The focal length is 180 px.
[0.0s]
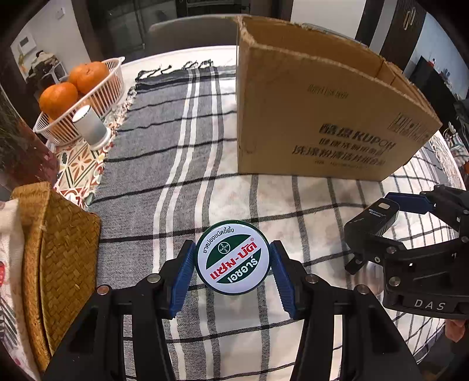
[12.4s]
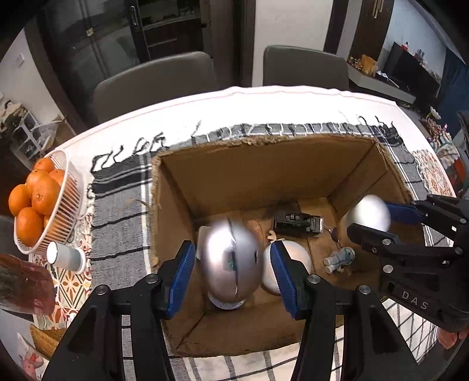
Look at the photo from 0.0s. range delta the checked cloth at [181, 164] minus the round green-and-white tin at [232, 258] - 0.114 m.
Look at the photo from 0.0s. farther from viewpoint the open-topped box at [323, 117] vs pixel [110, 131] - Pixel [110, 131].
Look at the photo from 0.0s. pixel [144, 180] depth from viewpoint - 0.209 m.
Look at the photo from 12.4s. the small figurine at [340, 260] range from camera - 0.205 m.
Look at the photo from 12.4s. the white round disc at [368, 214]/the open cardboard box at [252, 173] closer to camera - The white round disc.
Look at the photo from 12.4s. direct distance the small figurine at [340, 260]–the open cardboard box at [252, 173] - 0.170 m.
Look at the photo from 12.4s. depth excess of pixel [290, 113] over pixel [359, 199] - 0.181 m.
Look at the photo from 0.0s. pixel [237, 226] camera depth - 0.108 m.
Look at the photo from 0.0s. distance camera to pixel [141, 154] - 0.225 m.
